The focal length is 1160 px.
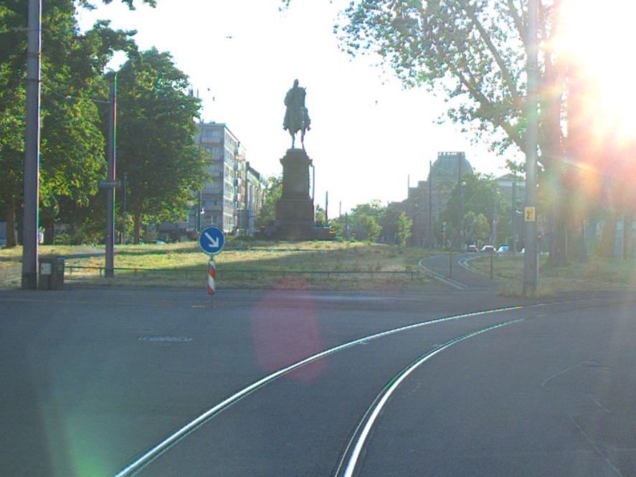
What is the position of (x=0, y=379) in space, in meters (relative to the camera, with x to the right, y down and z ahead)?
(-3.40, 1.44, 12.77)

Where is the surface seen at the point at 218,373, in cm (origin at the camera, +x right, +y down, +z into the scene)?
(-115, 150, 1361)

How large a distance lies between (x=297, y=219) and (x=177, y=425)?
68.7 meters

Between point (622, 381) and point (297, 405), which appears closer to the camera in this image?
point (297, 405)

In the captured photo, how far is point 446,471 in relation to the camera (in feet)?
26.0

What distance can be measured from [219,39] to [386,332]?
352 inches

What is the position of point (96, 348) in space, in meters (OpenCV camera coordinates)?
(-3.03, 1.45, 16.21)

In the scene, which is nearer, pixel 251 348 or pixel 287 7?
pixel 251 348

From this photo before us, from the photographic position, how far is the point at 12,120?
144ft

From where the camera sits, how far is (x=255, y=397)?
1160 cm

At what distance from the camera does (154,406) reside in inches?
428

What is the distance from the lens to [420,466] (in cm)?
800

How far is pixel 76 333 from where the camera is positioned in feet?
61.5

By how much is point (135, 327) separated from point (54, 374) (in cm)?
661

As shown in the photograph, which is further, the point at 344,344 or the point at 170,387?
the point at 344,344

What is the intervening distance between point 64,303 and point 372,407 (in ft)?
57.4

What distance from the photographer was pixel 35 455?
8.42 meters

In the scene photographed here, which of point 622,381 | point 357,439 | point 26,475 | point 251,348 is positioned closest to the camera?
point 26,475

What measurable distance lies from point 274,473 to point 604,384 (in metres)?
6.17

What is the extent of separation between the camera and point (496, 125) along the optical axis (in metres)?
45.8

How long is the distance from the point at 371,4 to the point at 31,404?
101 ft

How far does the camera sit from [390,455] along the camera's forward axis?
8.36m

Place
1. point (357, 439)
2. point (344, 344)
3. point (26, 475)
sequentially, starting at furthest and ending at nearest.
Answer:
1. point (344, 344)
2. point (357, 439)
3. point (26, 475)
